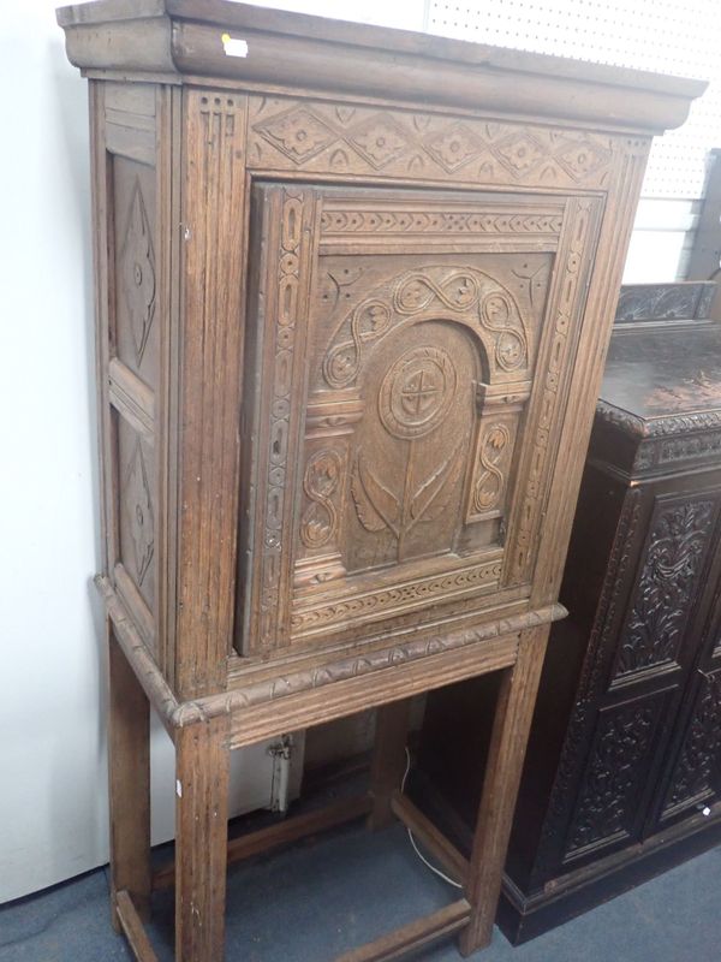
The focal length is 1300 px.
the carved stand edge z distance from camera:
2.15 m
the carved border band at (550, 386) len:
0.66 m
front-most of the electrical cable, the side panel at (135, 342):
the side panel
